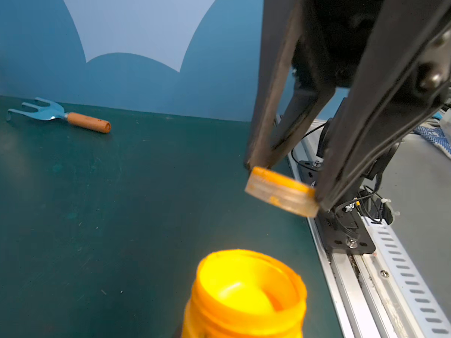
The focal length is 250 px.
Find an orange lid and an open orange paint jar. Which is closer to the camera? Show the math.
Orange lid: pixel (281, 192), depth: about 10.8 cm
Open orange paint jar: pixel (244, 310), depth: about 6.2 cm
Compare the depths: 6.2 < 10.8
Closer: open orange paint jar
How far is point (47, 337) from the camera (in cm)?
22.2
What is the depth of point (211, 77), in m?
0.559
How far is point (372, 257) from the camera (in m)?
0.338
